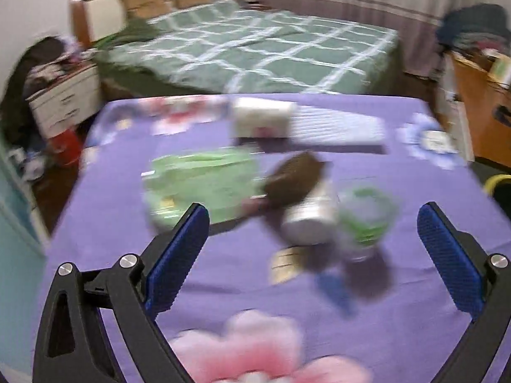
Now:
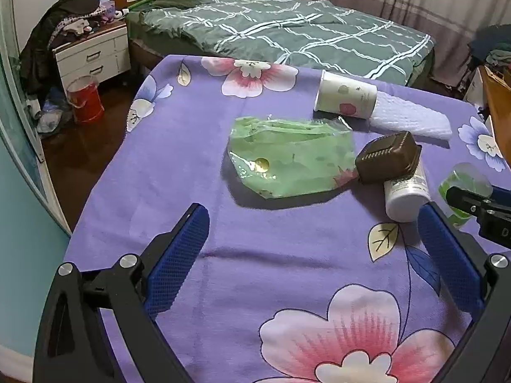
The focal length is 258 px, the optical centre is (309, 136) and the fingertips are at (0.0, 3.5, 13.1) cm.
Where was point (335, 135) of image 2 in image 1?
[241, 163]
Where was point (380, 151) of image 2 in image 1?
[277, 176]
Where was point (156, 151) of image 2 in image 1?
[98, 196]
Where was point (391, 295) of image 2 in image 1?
[294, 320]
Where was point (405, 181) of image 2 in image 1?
[303, 204]
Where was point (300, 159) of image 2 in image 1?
[204, 192]
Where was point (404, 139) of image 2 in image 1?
[299, 162]
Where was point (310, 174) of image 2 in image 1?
[213, 206]
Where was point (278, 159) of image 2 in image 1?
[184, 195]
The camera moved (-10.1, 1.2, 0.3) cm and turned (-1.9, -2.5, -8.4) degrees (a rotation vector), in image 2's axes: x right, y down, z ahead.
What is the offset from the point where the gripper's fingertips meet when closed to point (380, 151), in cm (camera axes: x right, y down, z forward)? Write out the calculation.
Match in image 1: (277, 176)
Lens distortion: small
Without the rotation = (277, 176) rotated by (1.9, 2.5, 8.4) degrees = (284, 163)
Shift in x = 284 − 380 = -96 px
Pixels from centre = 284 − 309 = -25 px
Depth = (focal length × move right − pixels from centre × move ahead) / shift = (258 × (-10.1) − (-25) × 0.3) / (-96) = (-2605.8 − (-7.5)) / (-96) = -2598.3 / (-96) = 27.1 cm
Right of the camera ≈ 7.7 cm
Down from the camera ≈ 1.6 cm
Offset = (right, down, depth) − fingertips = (7.7, 1.6, 27.1) − (0.0, 3.5, 13.1) = (7.7, -1.9, 14.0) cm
Between the fingers? no
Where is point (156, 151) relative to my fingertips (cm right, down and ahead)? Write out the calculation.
Match in image 1: (98, 196)
Lens distortion: too large to triangulate
Depth ≈ 26.3 cm
Right of the camera ≈ -17.9 cm
Down from the camera ≈ 1.8 cm
Offset = (right, down, depth) − fingertips = (-17.9, 1.8, 26.3) − (0.0, 3.5, 13.1) = (-17.9, -1.7, 13.2) cm
Between the fingers? no
